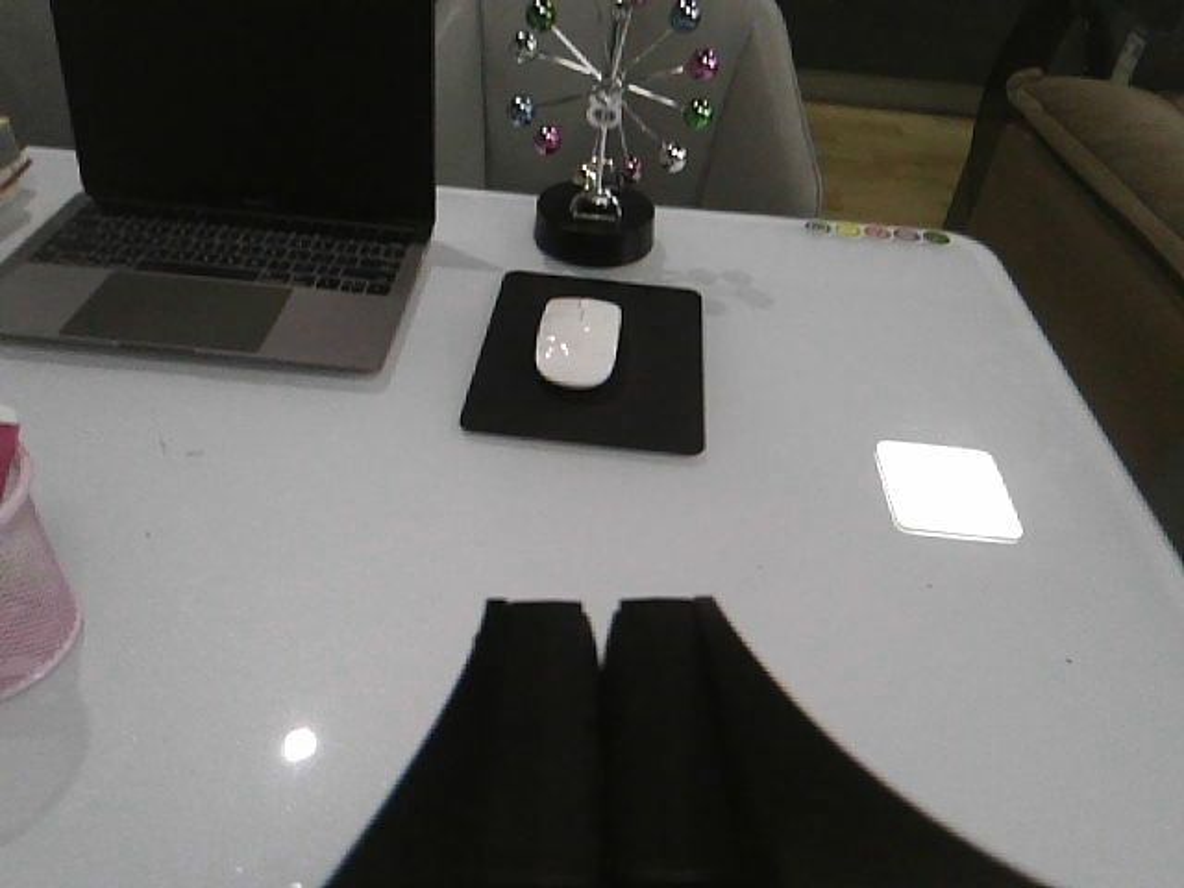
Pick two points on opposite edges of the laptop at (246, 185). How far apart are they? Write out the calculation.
Physical size ≈ 30.0 cm
Edges: (84, 185), (433, 185)
Apparent size = 433 - 84 = 349 px
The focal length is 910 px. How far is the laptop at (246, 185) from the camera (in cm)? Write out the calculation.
Depth = focal length · physical size / apparent size = 910 · 30.0 / 349 = 78.2 cm
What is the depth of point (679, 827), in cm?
7.8
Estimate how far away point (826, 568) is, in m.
0.53
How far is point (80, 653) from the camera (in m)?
0.45
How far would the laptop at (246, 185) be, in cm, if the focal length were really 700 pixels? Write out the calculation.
Depth = focal length · physical size / apparent size = 700 · 30.0 / 349 = 60.2 cm
